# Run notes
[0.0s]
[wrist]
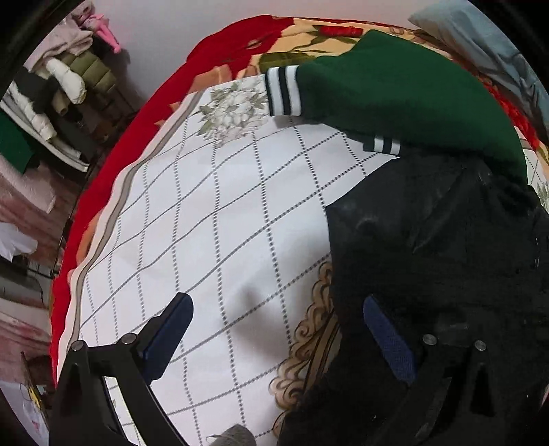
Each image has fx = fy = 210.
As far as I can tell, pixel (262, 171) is 30 centimeters from the camera.
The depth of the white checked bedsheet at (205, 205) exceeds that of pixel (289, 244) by 5 centimeters.
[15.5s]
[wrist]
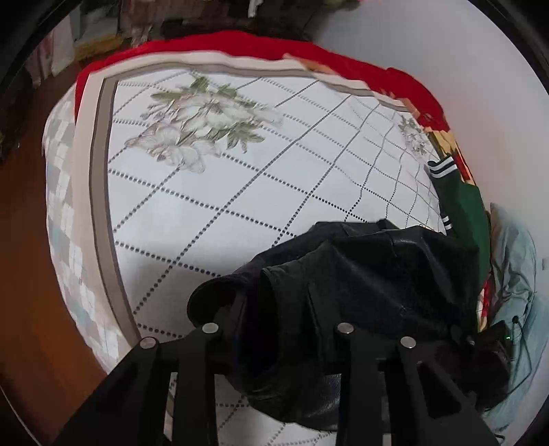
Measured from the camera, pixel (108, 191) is 16 centimeters away.
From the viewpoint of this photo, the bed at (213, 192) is 21 centimeters away.
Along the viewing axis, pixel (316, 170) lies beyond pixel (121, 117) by 11 centimeters.
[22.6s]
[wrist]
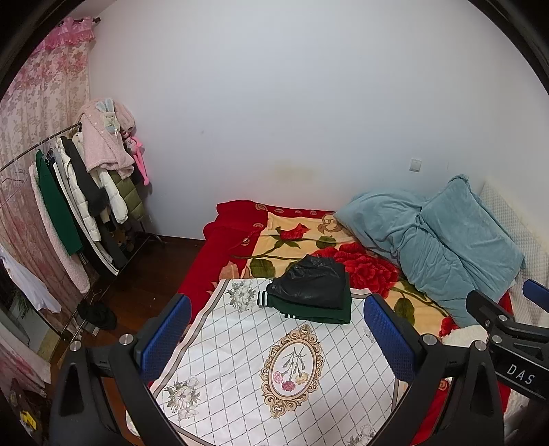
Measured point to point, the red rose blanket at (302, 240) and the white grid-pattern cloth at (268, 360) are 69 centimeters apart.
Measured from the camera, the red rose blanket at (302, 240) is 118 centimeters away.
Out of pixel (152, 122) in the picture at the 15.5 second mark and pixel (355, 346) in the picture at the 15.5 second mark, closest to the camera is pixel (355, 346) in the picture at the 15.5 second mark.
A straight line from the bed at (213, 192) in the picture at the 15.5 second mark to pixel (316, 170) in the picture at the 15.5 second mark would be 15 centimeters long.
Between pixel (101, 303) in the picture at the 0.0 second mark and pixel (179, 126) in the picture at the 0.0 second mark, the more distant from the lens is pixel (179, 126) in the picture at the 0.0 second mark.
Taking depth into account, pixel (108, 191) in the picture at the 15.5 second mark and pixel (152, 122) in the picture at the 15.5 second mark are 10 centimeters apart.
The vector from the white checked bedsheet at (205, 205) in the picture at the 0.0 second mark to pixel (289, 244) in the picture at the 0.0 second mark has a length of 14 centimeters.
